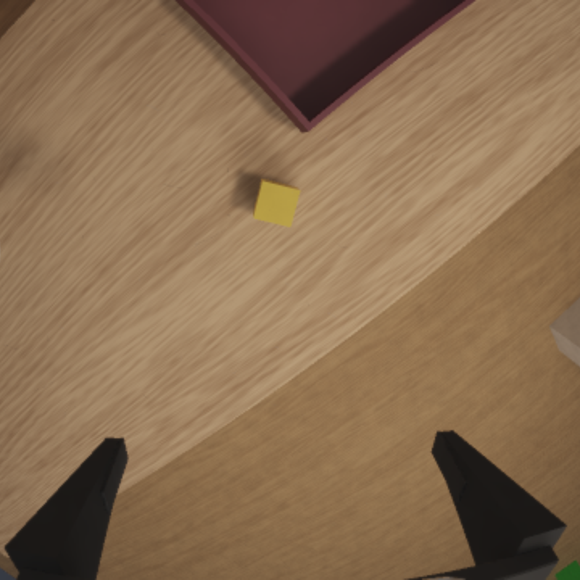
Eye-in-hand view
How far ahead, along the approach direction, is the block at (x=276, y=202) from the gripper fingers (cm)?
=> Roughly 28.2 centimetres.
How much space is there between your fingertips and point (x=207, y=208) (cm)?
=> Roughly 32.2 centimetres.
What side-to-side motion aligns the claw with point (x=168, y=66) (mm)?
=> Left: 90 millimetres.
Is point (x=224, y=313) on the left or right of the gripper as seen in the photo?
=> Left.
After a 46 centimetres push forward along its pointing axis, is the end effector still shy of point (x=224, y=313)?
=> No.
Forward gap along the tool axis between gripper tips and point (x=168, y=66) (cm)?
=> Roughly 31.9 centimetres.
